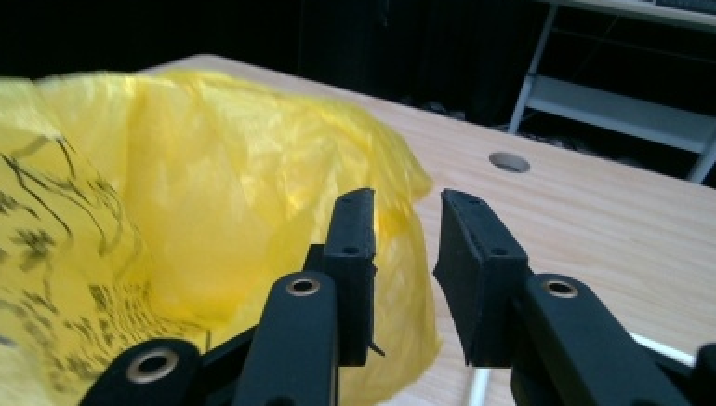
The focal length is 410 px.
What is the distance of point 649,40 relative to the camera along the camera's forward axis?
5.096ft

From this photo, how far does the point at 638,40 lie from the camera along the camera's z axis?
5.167 ft

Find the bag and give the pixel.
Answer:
(162, 203)

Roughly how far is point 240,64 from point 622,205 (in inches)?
23.41

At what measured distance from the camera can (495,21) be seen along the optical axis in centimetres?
181.9

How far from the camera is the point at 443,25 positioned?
1.992 metres

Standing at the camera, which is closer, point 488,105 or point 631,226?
point 631,226

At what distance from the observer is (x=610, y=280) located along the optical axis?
32.7 centimetres

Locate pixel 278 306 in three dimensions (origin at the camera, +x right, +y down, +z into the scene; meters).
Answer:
(-0.013, 0.016, 0.064)

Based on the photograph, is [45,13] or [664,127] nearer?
[45,13]

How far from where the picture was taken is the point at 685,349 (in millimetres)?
276

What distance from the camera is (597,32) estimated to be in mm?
1643

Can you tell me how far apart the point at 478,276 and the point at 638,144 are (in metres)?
2.189

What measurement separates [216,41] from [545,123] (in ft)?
5.079

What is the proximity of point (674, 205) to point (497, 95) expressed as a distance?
5.323 ft

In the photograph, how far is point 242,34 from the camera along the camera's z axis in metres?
1.486

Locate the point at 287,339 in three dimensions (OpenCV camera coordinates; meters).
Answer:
(-0.010, 0.019, 0.057)
